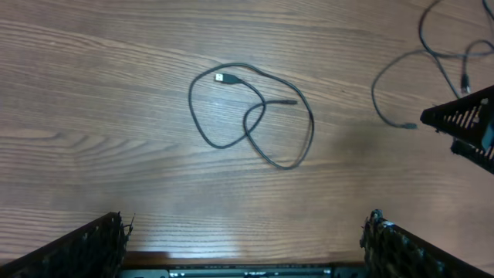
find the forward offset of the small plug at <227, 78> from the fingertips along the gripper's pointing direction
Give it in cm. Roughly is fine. 38 cm
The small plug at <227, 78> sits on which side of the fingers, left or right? left
